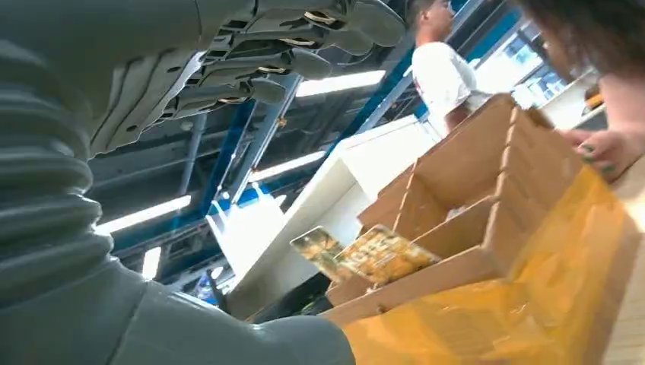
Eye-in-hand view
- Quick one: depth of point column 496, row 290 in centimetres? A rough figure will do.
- 15 centimeters.
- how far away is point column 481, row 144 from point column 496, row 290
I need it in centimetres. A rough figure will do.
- 14 centimeters.
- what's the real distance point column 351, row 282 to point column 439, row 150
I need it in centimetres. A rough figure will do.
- 14 centimeters.
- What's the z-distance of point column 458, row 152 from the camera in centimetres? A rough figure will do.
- 27 centimeters.
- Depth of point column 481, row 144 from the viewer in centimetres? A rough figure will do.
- 26 centimeters.
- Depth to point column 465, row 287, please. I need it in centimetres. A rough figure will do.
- 16 centimeters.
